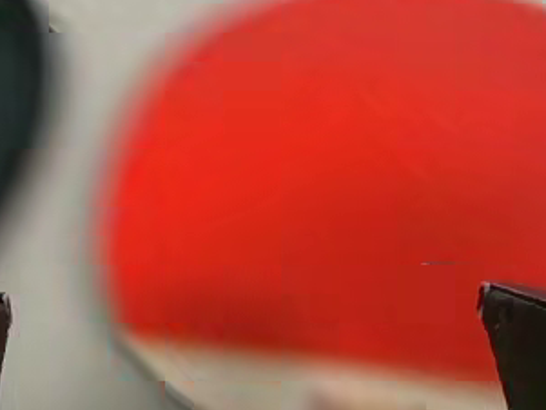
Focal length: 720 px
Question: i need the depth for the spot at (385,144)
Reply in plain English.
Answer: 20.0 cm.

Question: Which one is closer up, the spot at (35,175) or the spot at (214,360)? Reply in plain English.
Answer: Pretty sure it's the spot at (214,360).

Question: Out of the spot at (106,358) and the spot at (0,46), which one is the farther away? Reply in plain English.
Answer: The spot at (0,46) lies farther out.

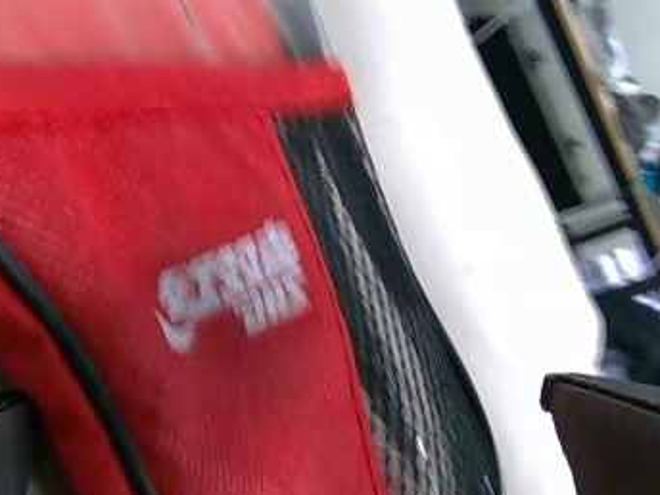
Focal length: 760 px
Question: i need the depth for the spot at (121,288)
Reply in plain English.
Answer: 9.9 cm.

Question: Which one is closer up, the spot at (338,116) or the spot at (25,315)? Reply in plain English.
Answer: Pretty sure it's the spot at (25,315).

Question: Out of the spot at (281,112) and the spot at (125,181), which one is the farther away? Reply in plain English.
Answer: The spot at (281,112) lies farther out.

